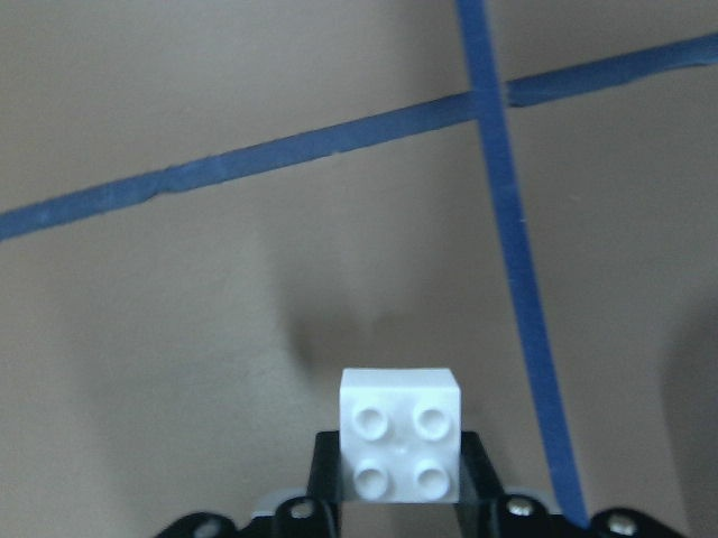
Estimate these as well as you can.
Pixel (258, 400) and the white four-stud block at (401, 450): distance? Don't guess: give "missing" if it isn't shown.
77mm.
